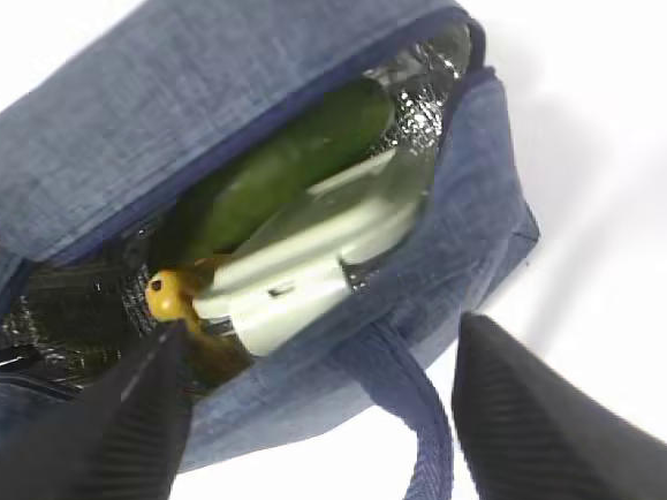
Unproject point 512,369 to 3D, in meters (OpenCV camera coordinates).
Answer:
(0.029, 0.020, 0.094)

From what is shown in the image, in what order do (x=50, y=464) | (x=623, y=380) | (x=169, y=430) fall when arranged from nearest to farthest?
1. (x=50, y=464)
2. (x=169, y=430)
3. (x=623, y=380)

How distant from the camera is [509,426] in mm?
92

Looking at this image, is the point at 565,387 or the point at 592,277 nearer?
the point at 565,387

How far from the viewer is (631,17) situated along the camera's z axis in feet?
1.05

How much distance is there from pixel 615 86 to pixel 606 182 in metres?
0.06

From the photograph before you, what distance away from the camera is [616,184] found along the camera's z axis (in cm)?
30.4

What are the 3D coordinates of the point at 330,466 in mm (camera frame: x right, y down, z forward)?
(-2, 127, 338)

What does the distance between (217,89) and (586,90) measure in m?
0.24

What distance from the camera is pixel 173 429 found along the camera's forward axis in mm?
107

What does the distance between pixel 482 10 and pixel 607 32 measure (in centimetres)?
7.4

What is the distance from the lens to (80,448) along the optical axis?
73 millimetres

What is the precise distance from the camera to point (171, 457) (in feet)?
0.35

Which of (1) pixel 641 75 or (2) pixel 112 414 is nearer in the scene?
(2) pixel 112 414

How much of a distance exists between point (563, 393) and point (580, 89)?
280 mm

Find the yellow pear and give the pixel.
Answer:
(168,296)

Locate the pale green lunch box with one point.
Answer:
(313, 264)

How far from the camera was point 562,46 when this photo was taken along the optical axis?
33.0 cm

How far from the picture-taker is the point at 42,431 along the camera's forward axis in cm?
7.8

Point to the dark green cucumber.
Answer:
[290,167]
